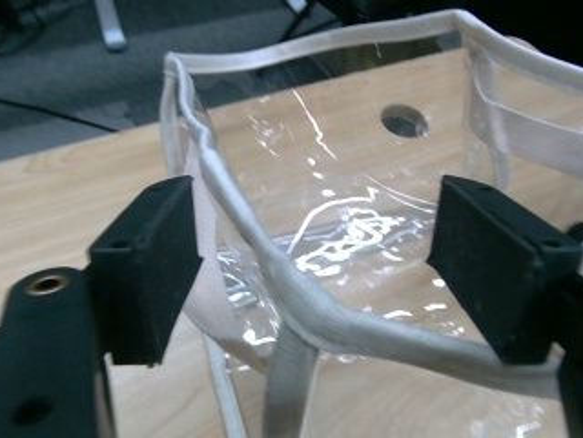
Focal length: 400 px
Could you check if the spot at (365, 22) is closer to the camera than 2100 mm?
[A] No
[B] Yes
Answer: [B] Yes
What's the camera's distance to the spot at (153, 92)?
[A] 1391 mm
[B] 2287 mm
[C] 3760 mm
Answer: [A] 1391 mm
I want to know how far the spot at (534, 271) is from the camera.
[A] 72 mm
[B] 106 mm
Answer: [A] 72 mm
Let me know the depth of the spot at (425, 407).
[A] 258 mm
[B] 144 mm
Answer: [A] 258 mm
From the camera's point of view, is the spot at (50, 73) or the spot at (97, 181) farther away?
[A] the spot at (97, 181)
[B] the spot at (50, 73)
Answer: [B] the spot at (50, 73)
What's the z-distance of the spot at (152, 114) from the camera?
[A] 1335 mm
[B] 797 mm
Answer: [A] 1335 mm
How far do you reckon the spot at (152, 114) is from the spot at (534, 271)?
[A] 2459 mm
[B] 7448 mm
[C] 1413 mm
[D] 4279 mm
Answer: [C] 1413 mm
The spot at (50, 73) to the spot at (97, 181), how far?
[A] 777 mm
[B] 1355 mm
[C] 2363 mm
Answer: [B] 1355 mm
